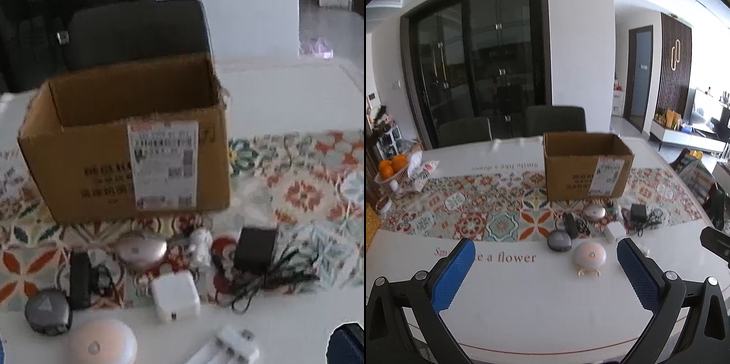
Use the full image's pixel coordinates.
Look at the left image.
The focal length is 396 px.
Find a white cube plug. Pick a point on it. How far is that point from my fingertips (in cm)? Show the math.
Where the fingertips would meet: pixel (168, 324), depth ≈ 12.9 cm
White cube plug: pixel (175, 297), depth ≈ 39.4 cm
Forward = object depth − fingertip depth = 39.4 − 12.9 = 26.5 cm
Right of the fingertips ≈ 1.0 cm
Down from the fingertips ≈ 4.6 cm
Total distance = √(forward² + right² + down²) = √(26.5² + 1.0² + 4.6²) = 26.9 cm
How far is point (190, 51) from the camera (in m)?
0.952
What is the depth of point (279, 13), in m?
1.493
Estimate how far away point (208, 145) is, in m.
0.428
